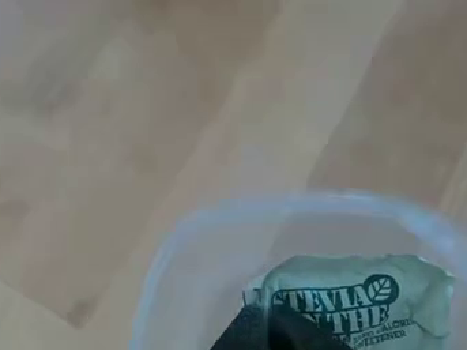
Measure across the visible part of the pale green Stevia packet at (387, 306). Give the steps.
True size: about 4.1 cm
Edge pixels: (289, 259), (447, 335)
Size in the image = sqrt((447 - 289)^2 + (335 - 259)^2) = 175 px
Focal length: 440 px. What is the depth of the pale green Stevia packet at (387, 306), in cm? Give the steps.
Depth = focal length * true size / size in the image = 440 * 4.1 / 175 = 10.3 cm
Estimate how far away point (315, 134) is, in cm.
17.0
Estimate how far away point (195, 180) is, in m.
0.170
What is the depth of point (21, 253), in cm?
17.0
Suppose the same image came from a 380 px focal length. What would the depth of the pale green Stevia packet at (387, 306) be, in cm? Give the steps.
Depth = focal length * true size / size in the image = 380 * 4.1 / 175 = 8.9 cm
